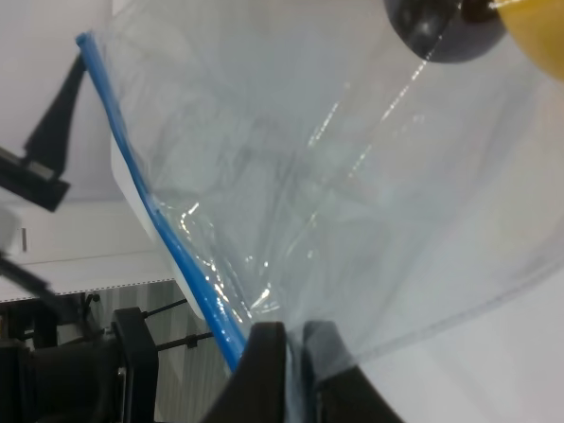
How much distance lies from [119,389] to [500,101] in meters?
0.530

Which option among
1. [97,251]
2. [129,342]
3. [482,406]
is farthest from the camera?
[97,251]

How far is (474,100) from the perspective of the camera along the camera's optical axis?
0.254 m

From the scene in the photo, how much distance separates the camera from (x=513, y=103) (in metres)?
0.237

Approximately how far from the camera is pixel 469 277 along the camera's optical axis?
25.1 cm

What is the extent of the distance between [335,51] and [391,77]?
47mm

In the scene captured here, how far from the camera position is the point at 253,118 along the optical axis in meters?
0.397

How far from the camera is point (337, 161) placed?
0.326 metres

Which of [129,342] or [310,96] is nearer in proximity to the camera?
[310,96]

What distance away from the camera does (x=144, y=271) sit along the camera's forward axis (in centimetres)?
177.5

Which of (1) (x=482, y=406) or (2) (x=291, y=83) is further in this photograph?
(2) (x=291, y=83)

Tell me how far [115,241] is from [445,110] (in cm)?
152.7

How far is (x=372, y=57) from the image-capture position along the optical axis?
307 mm

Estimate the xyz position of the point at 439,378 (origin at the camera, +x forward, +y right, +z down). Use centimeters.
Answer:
(24.1, 6.6, 7.0)

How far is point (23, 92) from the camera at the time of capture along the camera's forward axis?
2.880ft

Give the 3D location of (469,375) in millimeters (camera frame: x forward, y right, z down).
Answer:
(229, 74, 65)

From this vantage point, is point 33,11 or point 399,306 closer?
point 399,306

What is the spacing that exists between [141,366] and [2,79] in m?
0.513

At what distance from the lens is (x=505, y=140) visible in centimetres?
24.0

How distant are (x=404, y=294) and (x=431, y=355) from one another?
0.035 m

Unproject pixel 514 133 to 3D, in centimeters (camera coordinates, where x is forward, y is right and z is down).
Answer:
(23.6, 9.4, -3.1)

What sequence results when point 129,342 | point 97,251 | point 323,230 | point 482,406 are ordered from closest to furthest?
point 482,406 → point 323,230 → point 129,342 → point 97,251

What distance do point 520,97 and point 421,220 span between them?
7.2 centimetres
